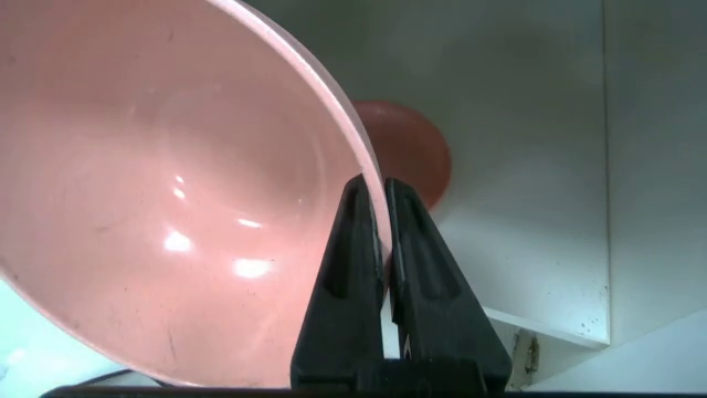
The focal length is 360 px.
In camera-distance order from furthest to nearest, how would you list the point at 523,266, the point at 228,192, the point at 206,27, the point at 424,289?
the point at 523,266 > the point at 228,192 > the point at 206,27 > the point at 424,289

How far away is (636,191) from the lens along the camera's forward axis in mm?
262

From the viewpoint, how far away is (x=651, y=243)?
0.752ft

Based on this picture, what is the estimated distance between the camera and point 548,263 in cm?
29.1

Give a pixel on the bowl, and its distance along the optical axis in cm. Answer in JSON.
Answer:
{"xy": [177, 165], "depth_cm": 16.3}

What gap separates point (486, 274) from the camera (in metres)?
0.293

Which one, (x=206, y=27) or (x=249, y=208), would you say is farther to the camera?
(x=249, y=208)

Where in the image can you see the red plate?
(414, 149)

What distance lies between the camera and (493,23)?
50.2 centimetres

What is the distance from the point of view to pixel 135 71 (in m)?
0.136

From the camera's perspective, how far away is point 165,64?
0.135m

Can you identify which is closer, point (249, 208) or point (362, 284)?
point (362, 284)

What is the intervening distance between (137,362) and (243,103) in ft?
0.375

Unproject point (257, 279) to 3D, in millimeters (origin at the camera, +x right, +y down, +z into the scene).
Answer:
(-43, 37, 164)

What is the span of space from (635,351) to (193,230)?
25.8 cm

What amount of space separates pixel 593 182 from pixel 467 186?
4.50 inches

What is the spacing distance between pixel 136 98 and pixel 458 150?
1.000 feet

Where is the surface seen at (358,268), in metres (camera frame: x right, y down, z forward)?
(0.001, 0.017, 0.088)

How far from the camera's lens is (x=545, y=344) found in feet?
1.256
